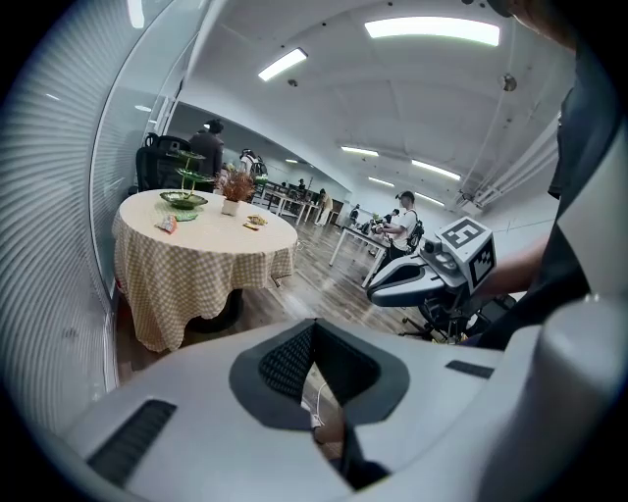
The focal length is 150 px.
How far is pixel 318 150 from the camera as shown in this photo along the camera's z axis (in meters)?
4.64

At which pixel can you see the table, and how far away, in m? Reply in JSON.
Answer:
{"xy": [195, 264], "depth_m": 0.381}

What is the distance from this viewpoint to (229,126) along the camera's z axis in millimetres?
3101

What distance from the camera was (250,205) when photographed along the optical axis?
3.785 ft

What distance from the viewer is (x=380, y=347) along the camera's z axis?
0.199 feet

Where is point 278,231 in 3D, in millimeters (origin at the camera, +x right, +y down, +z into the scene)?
(-197, -93, 807)

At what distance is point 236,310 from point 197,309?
0.61 meters

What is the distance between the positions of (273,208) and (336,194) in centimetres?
256.6

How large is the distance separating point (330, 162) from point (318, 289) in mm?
5111

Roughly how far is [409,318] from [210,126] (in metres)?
3.78

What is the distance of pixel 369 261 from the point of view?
3.87m

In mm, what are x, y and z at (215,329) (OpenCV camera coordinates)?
(-656, 546, 812)

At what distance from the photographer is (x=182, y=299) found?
0.41m

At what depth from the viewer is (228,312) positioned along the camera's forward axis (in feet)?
3.22

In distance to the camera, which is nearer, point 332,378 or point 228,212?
point 332,378

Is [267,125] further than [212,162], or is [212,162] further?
[267,125]

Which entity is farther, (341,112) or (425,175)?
(425,175)

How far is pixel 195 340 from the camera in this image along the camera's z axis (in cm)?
69.0
